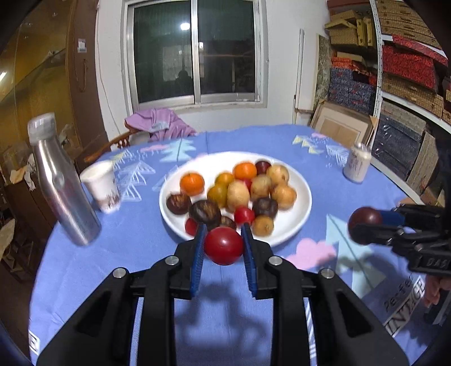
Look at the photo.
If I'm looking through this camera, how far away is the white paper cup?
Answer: The camera is 0.254 m from the white paper cup.
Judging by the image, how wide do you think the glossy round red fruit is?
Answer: Somewhere near 0.026 m.
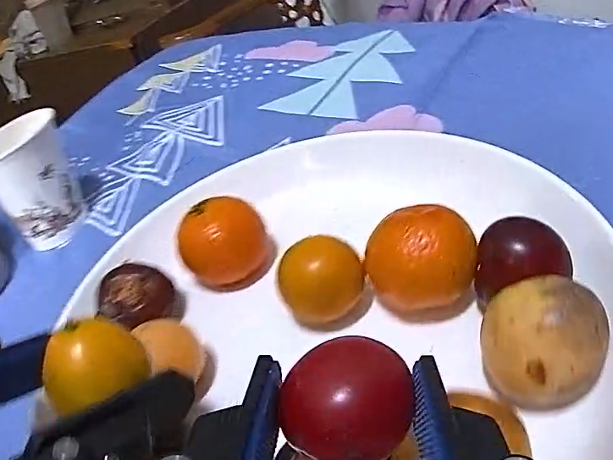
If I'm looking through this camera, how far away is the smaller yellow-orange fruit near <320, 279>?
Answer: The camera is 0.211 m from the smaller yellow-orange fruit near <320, 279>.
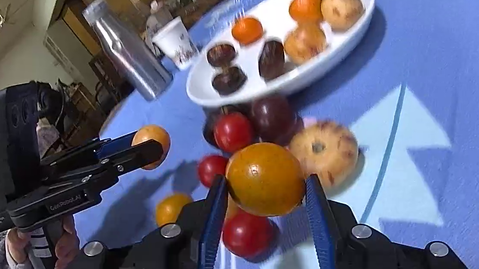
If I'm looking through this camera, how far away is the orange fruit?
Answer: The camera is 0.115 m from the orange fruit.
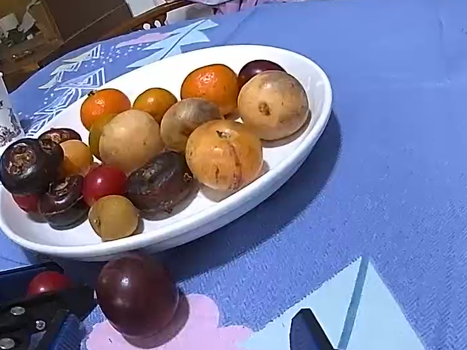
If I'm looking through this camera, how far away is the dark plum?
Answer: The camera is 0.172 m from the dark plum.
